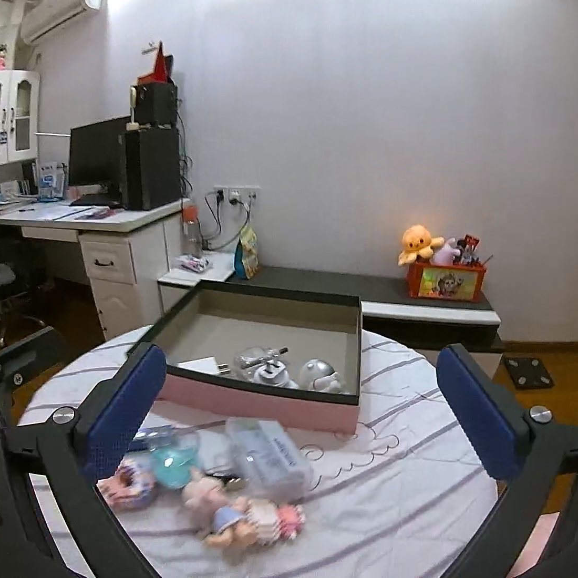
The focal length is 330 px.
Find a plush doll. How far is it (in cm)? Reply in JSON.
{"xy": [417, 244], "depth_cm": 125.3}
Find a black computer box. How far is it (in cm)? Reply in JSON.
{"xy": [152, 183], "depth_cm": 127.6}
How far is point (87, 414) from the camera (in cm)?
6.2
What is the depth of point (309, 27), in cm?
120.4
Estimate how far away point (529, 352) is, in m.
1.417
